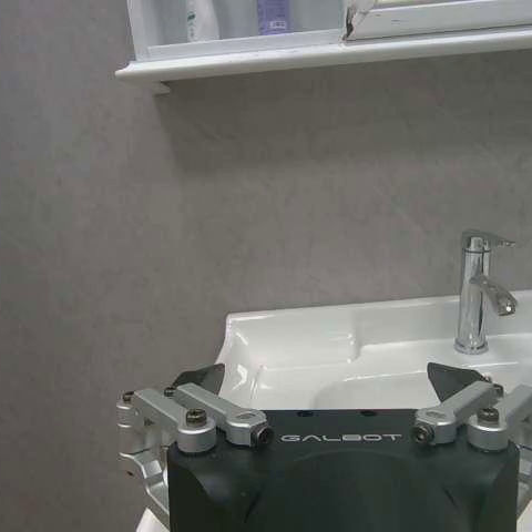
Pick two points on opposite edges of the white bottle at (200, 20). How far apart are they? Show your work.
Actual span: about 4.0 cm
Edges: (186, 21), (216, 19)
Span in the image = sqrt((216 - 186)^2 + (21 - 19)^2) = 30 px
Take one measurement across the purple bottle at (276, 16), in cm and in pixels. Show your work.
Actual span: about 4.1 cm
Edges: (258, 17), (289, 16)
Span in the image = sqrt((289 - 258)^2 + (17 - 16)^2) = 31 px
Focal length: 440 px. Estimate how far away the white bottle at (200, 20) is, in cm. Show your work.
Depth = focal length * actual span / span in the image = 440 * 4.0 / 30 = 58.7 cm
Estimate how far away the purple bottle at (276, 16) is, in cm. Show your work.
Depth = focal length * actual span / span in the image = 440 * 4.1 / 31 = 58.2 cm
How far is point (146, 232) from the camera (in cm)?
72.0
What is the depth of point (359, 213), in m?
0.707
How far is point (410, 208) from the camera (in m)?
0.705
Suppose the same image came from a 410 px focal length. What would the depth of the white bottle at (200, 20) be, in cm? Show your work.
Depth = focal length * actual span / span in the image = 410 * 4.0 / 30 = 54.7 cm
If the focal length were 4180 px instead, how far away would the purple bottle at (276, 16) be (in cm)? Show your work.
Depth = focal length * actual span / span in the image = 4180 * 4.1 / 31 = 552.8 cm
